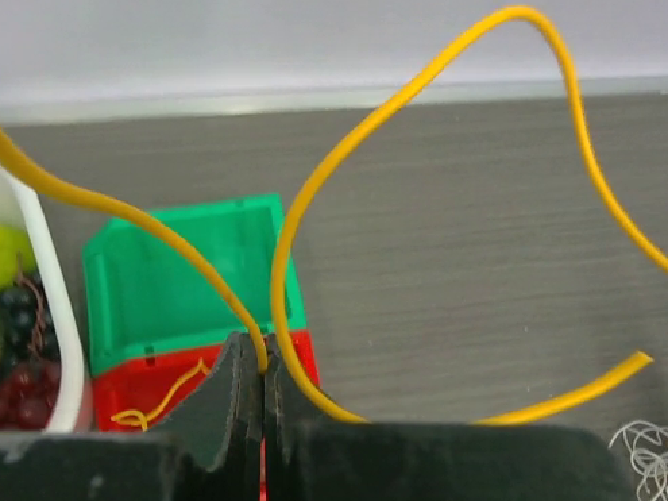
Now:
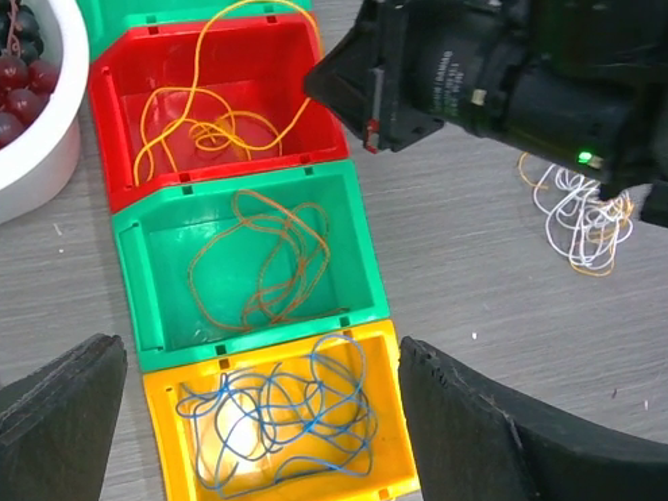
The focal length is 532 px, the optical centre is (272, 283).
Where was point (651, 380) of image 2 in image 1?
out of view
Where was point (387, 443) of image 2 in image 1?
out of view
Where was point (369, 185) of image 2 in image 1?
hidden
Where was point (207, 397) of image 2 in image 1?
out of view
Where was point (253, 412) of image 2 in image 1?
out of view
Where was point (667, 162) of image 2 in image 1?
out of view
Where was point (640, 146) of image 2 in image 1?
out of view
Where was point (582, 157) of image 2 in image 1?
out of view
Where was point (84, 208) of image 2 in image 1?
hidden
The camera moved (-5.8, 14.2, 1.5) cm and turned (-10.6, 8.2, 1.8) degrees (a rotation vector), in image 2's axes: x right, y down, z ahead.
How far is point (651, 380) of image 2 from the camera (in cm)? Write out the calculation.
Same point in image 1: out of view, so can't triangulate
Depth ≈ 50.1 cm
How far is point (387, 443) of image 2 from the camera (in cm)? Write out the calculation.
Same point in image 1: out of view, so can't triangulate
Depth ≈ 39.2 cm
